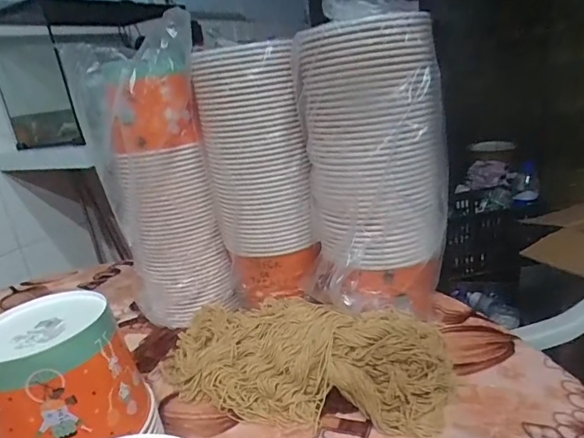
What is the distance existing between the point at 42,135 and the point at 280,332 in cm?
101.3

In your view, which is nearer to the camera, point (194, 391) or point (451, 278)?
point (194, 391)

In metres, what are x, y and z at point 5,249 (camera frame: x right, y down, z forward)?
(-0.825, 0.089, 1.275)

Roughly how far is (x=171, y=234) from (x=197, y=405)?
0.867 feet

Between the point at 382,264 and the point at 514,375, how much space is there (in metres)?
0.207

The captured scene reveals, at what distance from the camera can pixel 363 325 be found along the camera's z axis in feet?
1.739

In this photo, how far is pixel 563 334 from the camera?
2.811 feet

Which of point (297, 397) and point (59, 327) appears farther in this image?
point (297, 397)

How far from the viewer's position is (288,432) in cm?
49.3

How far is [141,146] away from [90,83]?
123 mm

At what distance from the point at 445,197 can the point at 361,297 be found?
0.541ft

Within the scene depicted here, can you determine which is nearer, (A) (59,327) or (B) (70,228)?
(A) (59,327)

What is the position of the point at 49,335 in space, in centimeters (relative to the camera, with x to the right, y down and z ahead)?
(-24.0, 11.5, 43.6)

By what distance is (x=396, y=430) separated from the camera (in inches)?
18.55

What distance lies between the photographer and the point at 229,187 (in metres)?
0.670

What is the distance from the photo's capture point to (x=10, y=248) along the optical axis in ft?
4.213

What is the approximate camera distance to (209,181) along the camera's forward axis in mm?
675

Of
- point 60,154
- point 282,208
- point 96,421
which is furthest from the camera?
point 60,154

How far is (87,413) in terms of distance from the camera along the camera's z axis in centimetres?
41.3

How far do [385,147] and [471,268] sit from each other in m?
1.432

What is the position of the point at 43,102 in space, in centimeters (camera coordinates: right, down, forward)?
(-68.1, -31.8, 121.4)

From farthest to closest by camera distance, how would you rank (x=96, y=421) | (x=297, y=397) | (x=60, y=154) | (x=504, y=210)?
(x=504, y=210)
(x=60, y=154)
(x=297, y=397)
(x=96, y=421)

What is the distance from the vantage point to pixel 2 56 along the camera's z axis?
115.4cm
